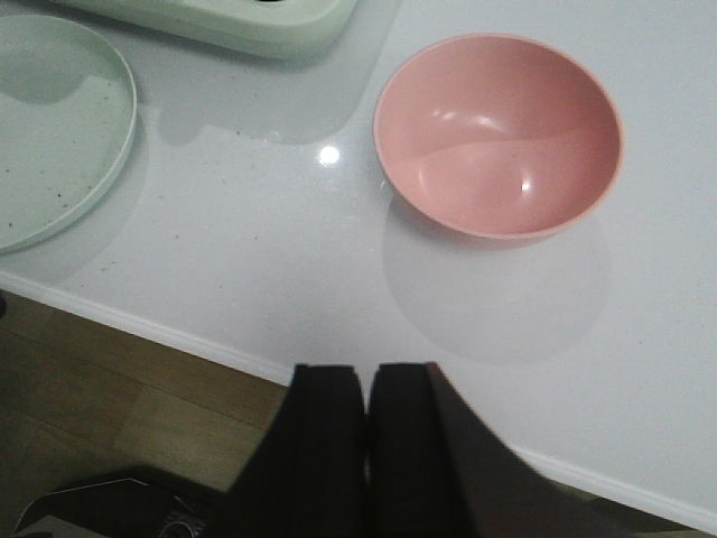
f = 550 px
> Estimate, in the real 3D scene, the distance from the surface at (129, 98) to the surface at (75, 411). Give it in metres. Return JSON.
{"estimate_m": 0.893}
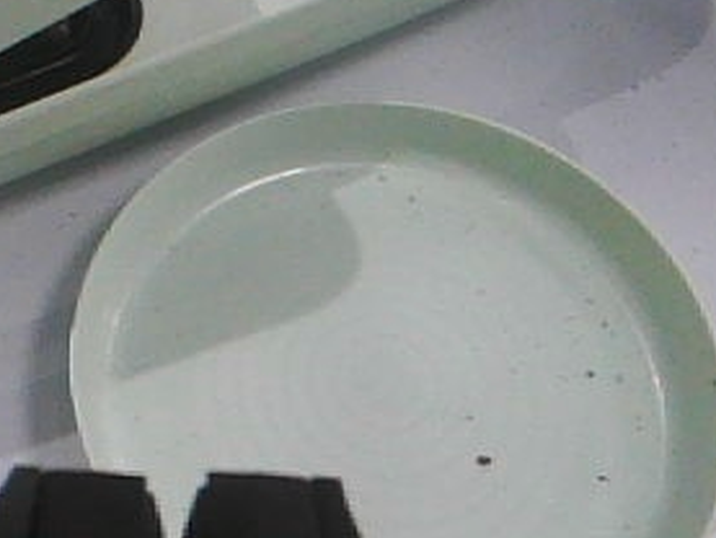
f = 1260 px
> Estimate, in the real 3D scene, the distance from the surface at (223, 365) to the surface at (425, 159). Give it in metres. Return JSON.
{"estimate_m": 0.100}
